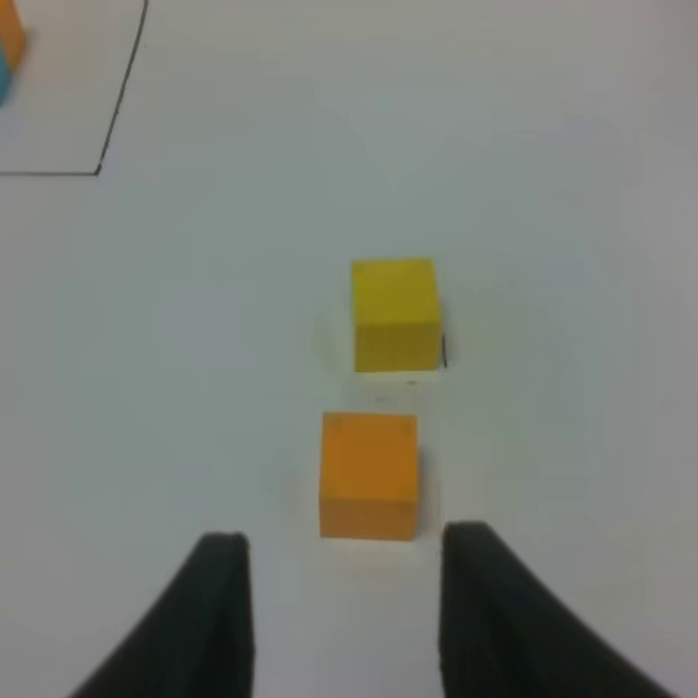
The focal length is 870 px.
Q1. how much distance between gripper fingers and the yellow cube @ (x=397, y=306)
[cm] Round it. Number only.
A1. 30

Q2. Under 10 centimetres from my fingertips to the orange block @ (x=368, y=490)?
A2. No

